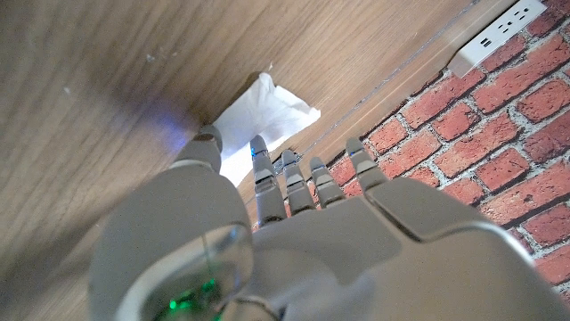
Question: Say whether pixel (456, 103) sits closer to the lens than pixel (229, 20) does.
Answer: No.

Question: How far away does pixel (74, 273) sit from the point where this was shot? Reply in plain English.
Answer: 7.9 in from the camera.

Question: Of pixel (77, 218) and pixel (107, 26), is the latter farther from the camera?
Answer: No.

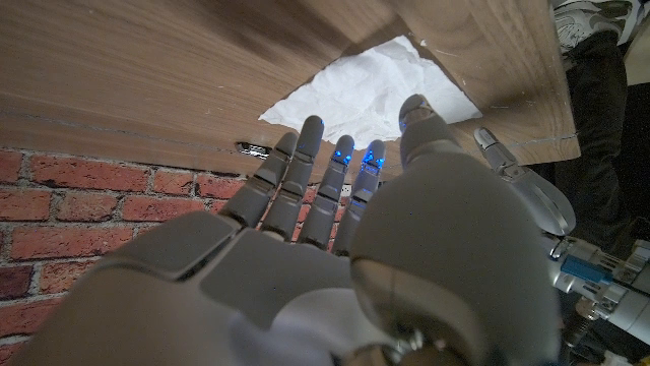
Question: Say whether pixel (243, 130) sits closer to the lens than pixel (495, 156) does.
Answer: No.

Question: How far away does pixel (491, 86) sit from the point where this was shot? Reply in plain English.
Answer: 8.6 in from the camera.

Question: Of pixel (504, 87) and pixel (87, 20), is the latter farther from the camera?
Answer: No.

